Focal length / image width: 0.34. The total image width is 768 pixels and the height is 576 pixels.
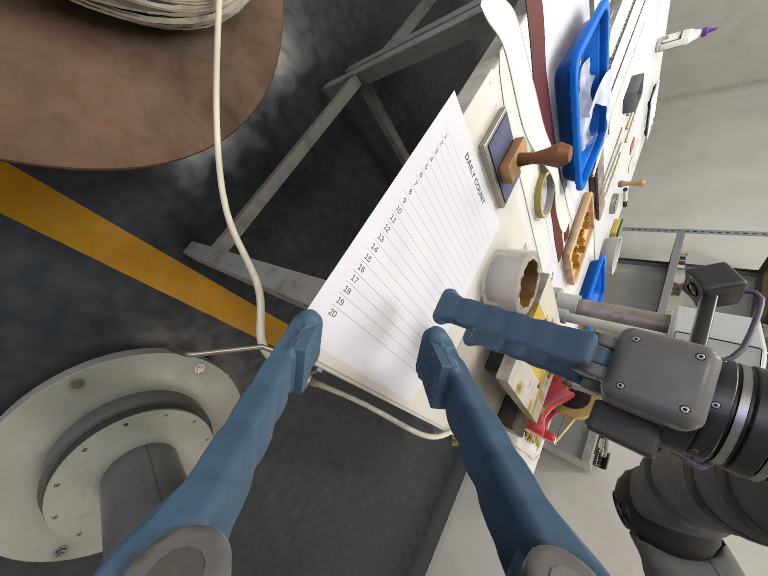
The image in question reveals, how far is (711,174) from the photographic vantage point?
2.622m

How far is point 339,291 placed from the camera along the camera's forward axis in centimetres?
24.6

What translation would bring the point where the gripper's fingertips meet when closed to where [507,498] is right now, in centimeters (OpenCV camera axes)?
(4.3, 2.6, -9.1)

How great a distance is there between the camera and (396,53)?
0.752 m

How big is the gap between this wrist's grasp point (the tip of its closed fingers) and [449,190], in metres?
0.234

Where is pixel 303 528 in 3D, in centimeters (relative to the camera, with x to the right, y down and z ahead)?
(-37.1, 110.9, 132.4)

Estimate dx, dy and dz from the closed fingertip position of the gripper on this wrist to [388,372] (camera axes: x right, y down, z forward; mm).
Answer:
(13, 59, 142)

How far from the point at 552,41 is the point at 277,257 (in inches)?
34.65

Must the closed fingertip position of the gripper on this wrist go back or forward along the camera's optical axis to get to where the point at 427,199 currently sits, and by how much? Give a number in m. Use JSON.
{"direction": "forward", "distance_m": 0.134}

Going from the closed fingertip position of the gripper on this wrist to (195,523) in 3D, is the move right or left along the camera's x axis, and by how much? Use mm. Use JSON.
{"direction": "left", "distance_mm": 32}

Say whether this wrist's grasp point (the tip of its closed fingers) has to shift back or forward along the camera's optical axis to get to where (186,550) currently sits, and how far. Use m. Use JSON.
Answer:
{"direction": "back", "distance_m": 0.120}

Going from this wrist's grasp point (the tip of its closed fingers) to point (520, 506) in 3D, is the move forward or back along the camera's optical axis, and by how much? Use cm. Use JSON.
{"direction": "back", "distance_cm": 9.6}

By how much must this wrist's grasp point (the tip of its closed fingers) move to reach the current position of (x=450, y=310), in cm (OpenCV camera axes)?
(6.7, -1.4, 8.1)

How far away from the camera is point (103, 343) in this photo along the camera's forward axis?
713mm

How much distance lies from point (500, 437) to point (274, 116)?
1065 mm

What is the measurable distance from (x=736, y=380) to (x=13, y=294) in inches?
41.85

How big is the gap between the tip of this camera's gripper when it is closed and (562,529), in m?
0.117

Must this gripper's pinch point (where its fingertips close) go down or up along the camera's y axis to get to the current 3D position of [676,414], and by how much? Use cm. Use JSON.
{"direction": "down", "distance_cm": 3.3}

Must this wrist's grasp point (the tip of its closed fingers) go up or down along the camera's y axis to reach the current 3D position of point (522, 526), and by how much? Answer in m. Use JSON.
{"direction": "down", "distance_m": 0.028}

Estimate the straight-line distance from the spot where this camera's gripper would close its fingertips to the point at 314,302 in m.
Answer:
0.077
